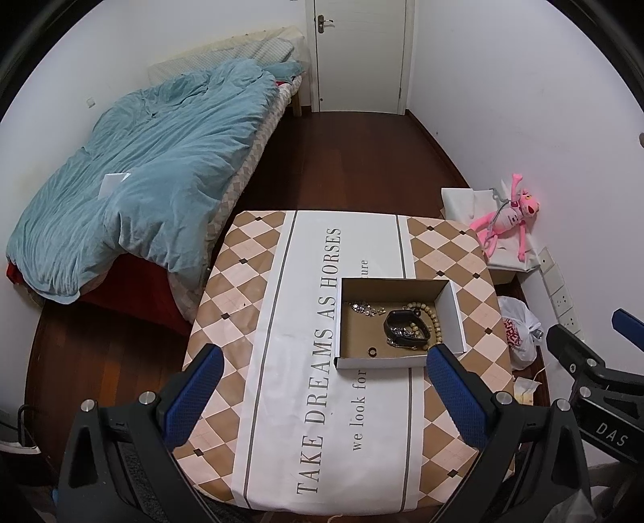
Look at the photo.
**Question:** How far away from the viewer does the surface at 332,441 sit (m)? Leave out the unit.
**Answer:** 0.290

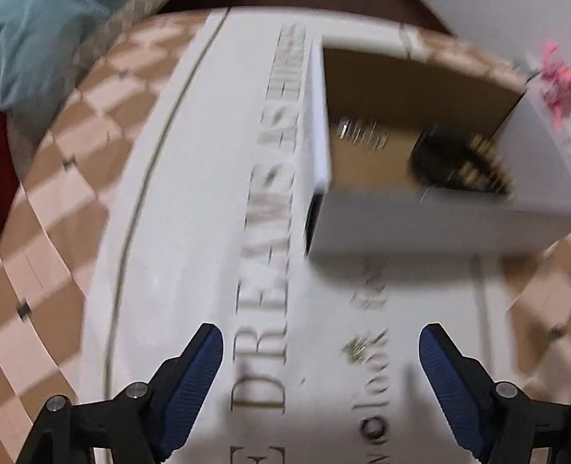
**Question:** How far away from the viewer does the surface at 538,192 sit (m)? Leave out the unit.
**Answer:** 0.174

